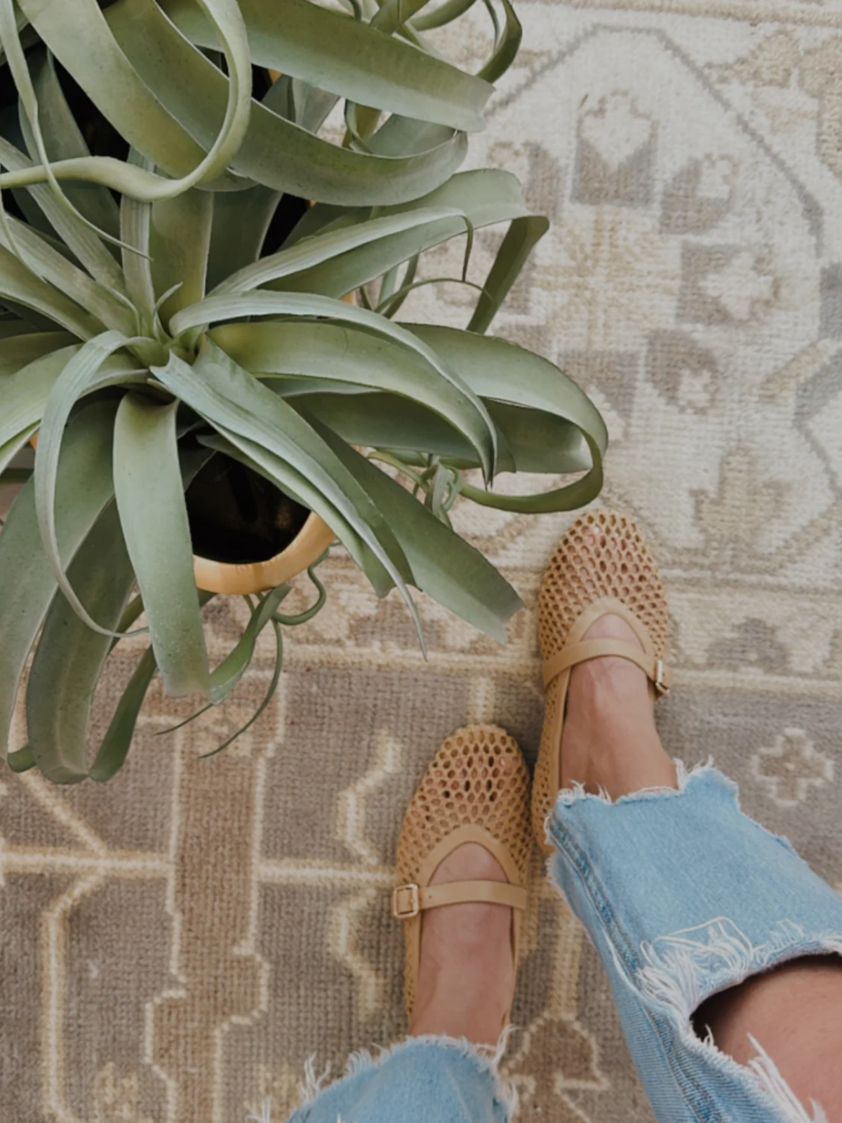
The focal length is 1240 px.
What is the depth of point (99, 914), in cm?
89.6
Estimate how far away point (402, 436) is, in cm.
58.8
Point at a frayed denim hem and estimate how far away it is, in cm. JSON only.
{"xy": [656, 794], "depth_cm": 82.1}
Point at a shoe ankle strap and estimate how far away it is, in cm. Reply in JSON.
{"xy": [609, 648], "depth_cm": 88.9}
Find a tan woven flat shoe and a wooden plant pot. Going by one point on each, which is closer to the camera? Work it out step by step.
Tan woven flat shoe: pixel (572, 609), depth ~ 89.4 cm
Wooden plant pot: pixel (267, 568), depth ~ 63.5 cm
Depths: 63.5 < 89.4
Closer: wooden plant pot
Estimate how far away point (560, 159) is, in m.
0.891
